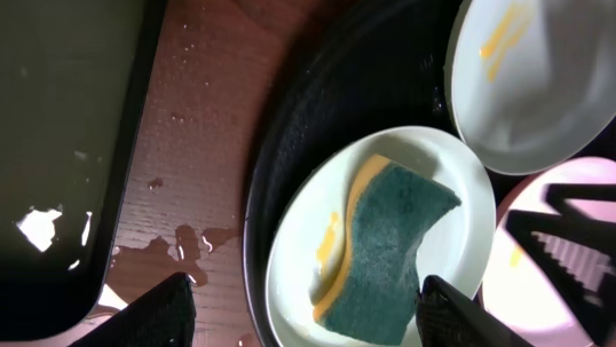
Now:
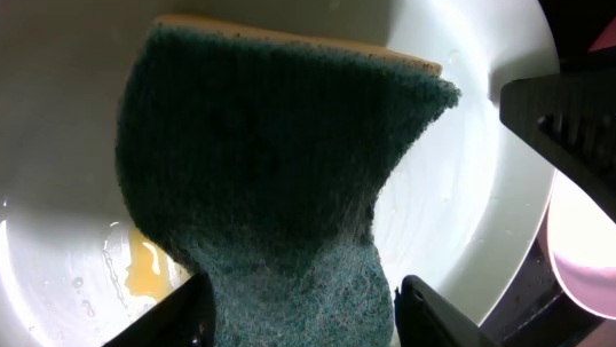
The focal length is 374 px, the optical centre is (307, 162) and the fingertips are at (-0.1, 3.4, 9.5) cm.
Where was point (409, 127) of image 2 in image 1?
[444, 210]
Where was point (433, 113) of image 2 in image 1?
[452, 207]
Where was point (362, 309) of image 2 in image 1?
[410, 285]
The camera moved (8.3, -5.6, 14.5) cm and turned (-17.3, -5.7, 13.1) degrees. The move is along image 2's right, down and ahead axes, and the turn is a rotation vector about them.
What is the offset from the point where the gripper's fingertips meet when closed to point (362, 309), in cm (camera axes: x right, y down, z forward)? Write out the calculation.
Match in image 1: (410, 285)
Lens distortion: small
Corrected for the turn = (410, 285) rotated by (17.3, 5.7, -13.1) degrees = (459, 141)
Shift in y = 141 - 309 = -168 px
Pixels from centre = 141 - 162 = -21 px
Depth = (focal length * move down - pixels from centre * move ahead) / shift = (374 * (-5.6) - (-21) * 14.5) / (-168) = (-2094.4 - (-304.5)) / (-168) = -1789.9 / (-168) = 10.7 cm
Right of the camera = (x - centre x) * depth / focal length = (362 - 307) * 10.7 / 374 = 1.6 cm
Down from the camera = (y - centre y) * depth / focal length = (309 - 162) * 10.7 / 374 = 4.2 cm
From the fingertips = (right, down, depth) - fingertips = (1.6, 4.2, 10.7) - (-0.1, 3.4, 9.5) = (1.7, 0.8, 1.2) cm
Is that point where the fingertips would close? maybe
